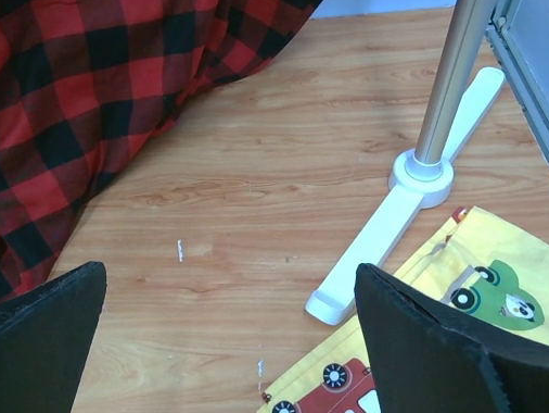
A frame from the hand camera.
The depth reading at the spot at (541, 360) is 0.07 metres.
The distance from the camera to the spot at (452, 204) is 0.43 metres.
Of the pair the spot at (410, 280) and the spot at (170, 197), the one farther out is the spot at (170, 197).
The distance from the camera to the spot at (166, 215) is 0.45 metres.
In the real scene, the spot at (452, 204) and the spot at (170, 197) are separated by 0.29 metres, point to point.
